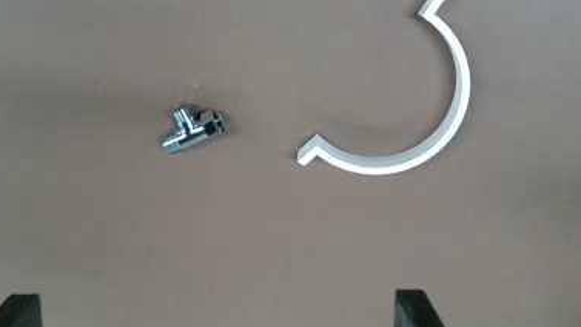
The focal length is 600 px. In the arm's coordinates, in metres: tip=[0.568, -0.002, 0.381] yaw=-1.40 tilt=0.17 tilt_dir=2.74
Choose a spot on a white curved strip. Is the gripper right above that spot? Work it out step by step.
White curved strip: pixel (318, 148)
Where the gripper would land: (286, 48)
Gap right in the picture ≈ 0.028 m
Gap up in the picture ≈ -0.089 m
Picture right, in the arm's axes = (cos(yaw), sin(yaw)) = (cos(-1.40), sin(-1.40)) = (0.170, -0.985)
Picture up, in the arm's axes = (-sin(yaw), cos(yaw)) = (0.985, 0.170)
Move = gap right × picture right + gap up × picture up = 0.028 × (0.170, -0.985) + (-0.089) × (0.985, 0.170) = (-0.083, -0.043) m
Goal = tip + move = (0.568, -0.002) + (-0.083, -0.043) = (0.485, -0.045) m
Length of the move = √((-0.083)² + (-0.043)²) = 0.093 m
Lined up (within 0.02 m)? 0.093 ≥ 0.02, so no
